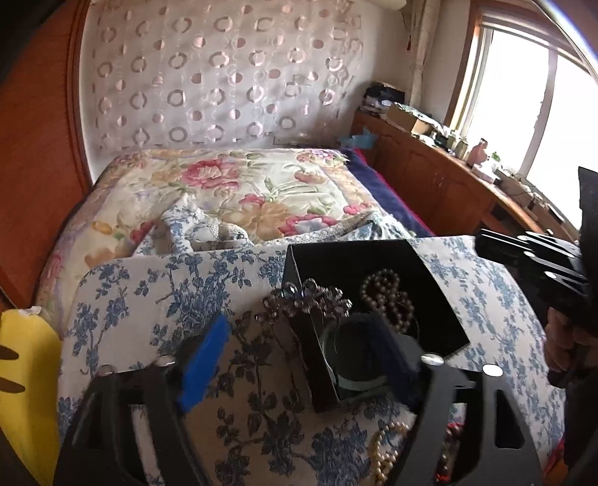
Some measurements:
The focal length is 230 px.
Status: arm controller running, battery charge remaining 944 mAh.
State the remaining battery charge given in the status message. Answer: The remaining battery charge is 944 mAh.
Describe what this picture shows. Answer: A gripper reaches toward an open black box holding beads and a hair accessory on a blue floral cloth, with a flowery bed, wooden cabinets and a bright window behind.
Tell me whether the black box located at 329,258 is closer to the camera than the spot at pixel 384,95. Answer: yes
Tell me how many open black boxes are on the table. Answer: There is one open black box on the table.
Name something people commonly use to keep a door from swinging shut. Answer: A doorstop.
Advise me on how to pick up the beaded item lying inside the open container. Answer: Grip it gently and lift slowly.
